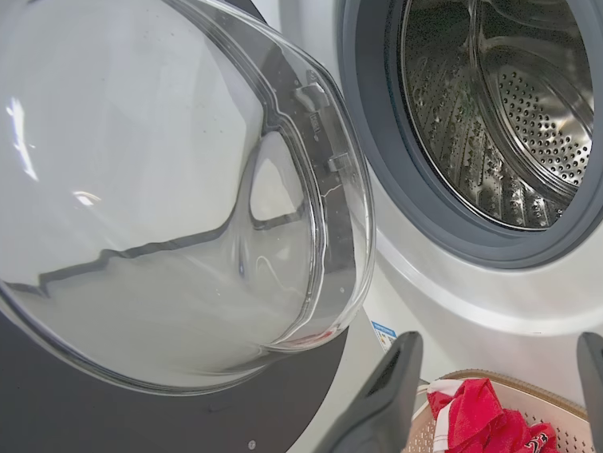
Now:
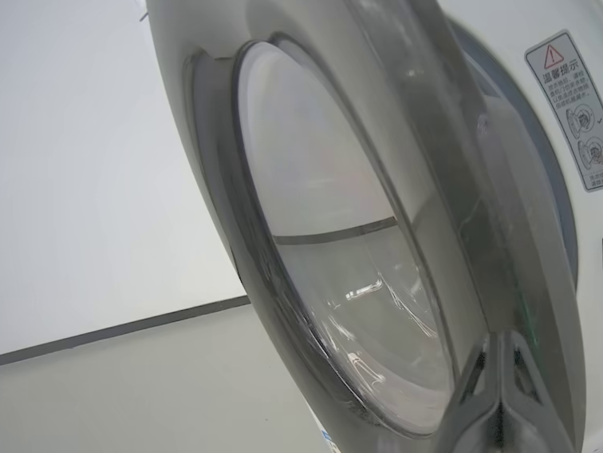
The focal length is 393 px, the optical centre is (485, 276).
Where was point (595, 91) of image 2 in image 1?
out of view
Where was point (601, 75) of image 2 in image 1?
out of view
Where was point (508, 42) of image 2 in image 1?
out of view
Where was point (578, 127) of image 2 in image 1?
out of view
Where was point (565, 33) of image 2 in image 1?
out of view
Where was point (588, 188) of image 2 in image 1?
out of view
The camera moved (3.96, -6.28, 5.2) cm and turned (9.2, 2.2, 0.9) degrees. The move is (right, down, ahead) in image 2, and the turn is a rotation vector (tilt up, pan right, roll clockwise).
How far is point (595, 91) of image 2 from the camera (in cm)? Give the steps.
In image 1: out of view, so can't triangulate
Depth ≈ 20.4 cm
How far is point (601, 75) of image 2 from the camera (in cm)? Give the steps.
In image 1: out of view, so can't triangulate
Depth ≈ 19.8 cm
